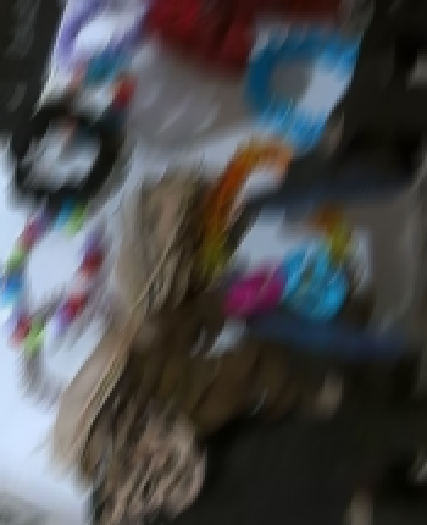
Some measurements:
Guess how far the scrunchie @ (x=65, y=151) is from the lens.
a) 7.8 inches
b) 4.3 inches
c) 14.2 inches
a
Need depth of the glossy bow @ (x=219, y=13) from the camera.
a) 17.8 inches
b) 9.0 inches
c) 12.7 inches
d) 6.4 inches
d
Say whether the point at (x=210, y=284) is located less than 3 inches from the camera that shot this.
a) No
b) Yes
a
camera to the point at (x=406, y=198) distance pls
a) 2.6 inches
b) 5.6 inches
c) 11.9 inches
b
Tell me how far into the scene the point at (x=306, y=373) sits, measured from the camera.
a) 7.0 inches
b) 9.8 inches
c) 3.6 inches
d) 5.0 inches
c
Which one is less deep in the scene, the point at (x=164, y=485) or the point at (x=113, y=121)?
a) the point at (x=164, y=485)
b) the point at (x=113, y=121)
a
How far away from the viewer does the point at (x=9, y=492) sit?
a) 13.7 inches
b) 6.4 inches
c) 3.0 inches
b
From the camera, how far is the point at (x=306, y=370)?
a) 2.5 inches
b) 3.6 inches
b
